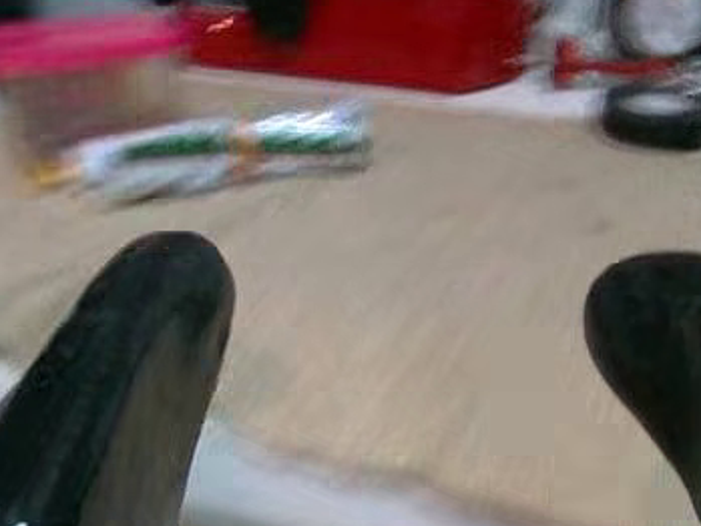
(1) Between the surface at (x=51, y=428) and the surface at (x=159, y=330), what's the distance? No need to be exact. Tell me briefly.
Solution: It comes to 18mm.
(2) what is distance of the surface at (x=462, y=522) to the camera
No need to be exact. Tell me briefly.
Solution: 229mm.
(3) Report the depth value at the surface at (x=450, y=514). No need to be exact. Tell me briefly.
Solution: Estimated at 230mm.
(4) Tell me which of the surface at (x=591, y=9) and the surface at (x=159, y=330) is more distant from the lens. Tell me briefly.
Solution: That would be the surface at (x=591, y=9).
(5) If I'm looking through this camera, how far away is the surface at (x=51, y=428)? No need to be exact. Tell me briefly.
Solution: Close to 63mm.
